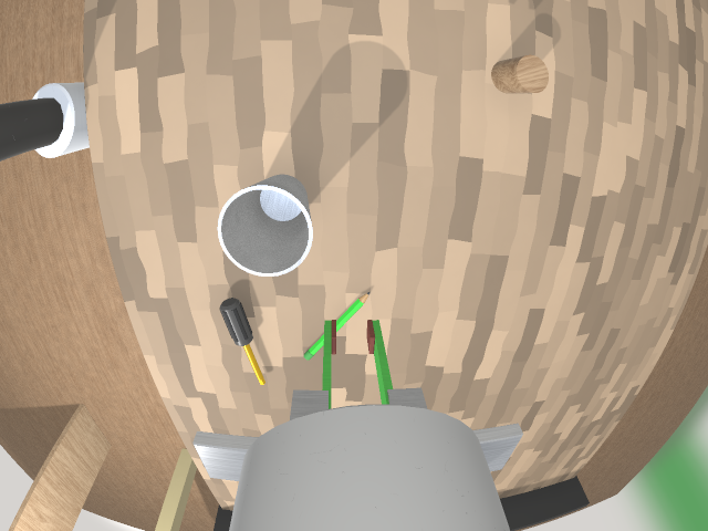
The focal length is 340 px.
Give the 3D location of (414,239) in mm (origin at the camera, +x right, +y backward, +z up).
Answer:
(65, -360, 28)

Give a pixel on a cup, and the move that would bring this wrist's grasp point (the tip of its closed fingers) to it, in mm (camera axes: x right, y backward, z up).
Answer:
[267, 227], offset (-82, -146, 69)

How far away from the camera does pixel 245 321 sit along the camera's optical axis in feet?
1.23

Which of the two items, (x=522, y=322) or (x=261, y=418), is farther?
(x=261, y=418)

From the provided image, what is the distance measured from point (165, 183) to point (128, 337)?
1.55 metres

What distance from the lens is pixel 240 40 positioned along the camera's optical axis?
25.9cm

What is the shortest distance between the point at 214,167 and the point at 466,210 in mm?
267

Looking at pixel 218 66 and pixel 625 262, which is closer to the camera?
pixel 218 66

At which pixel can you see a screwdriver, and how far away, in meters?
[240,331], 0.371 meters

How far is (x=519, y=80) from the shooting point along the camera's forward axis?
241mm

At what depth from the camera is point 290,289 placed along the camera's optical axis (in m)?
0.38

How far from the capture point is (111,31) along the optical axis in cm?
23.1

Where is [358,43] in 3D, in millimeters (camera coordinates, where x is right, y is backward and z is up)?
(8, -269, 206)

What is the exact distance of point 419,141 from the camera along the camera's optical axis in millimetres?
314

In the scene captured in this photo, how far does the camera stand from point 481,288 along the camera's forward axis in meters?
0.39

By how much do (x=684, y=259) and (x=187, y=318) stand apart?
31.69 inches

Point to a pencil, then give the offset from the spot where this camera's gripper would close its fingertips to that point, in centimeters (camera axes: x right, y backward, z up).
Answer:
[340, 324], offset (-1.5, -21.9, -3.7)

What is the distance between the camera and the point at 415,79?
0.29 meters

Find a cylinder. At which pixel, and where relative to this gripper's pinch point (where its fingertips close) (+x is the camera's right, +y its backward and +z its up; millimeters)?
(520, 74), offset (149, -67, 197)

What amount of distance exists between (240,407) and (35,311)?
191.7 centimetres

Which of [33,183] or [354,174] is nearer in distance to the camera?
[354,174]
